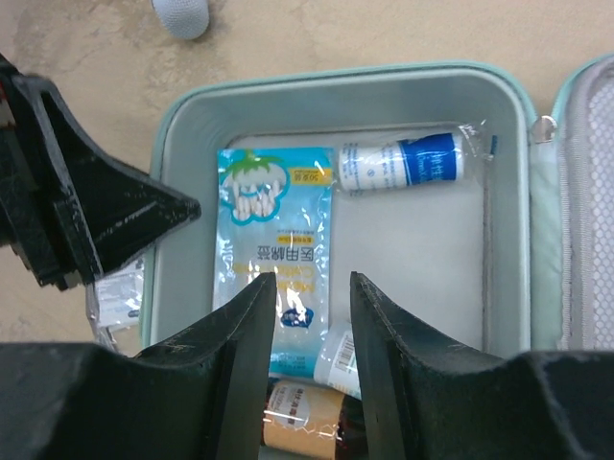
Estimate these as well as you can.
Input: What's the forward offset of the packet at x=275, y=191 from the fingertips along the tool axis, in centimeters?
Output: approximately 13.0 cm
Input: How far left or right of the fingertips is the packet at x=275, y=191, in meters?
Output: left: 0.029 m
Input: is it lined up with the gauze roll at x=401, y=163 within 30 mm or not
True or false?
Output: false
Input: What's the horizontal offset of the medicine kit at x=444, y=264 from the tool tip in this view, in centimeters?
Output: right: 9.4 cm
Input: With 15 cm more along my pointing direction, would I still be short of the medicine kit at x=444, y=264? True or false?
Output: false
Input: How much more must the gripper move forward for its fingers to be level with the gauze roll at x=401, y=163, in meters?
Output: approximately 0.117 m
